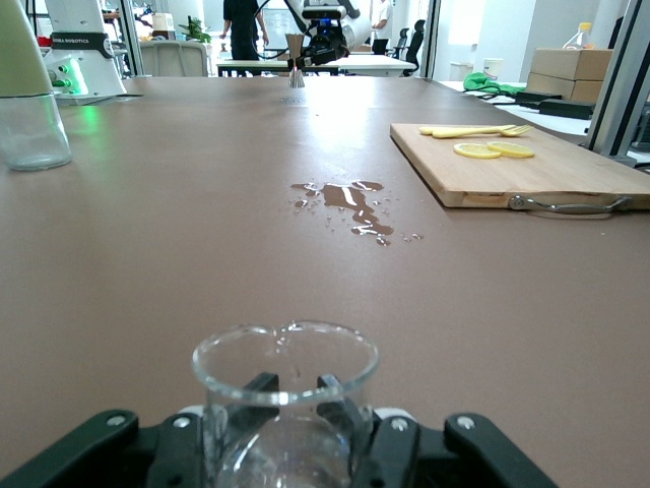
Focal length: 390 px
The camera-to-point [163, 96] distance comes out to 1066 mm.
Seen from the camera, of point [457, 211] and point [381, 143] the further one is point [381, 143].
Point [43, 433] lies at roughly 158 mm from the camera.
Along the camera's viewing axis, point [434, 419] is 166 mm out.
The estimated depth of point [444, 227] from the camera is 337 mm.
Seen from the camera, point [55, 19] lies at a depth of 866 mm.
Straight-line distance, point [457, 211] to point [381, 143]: 271 mm.
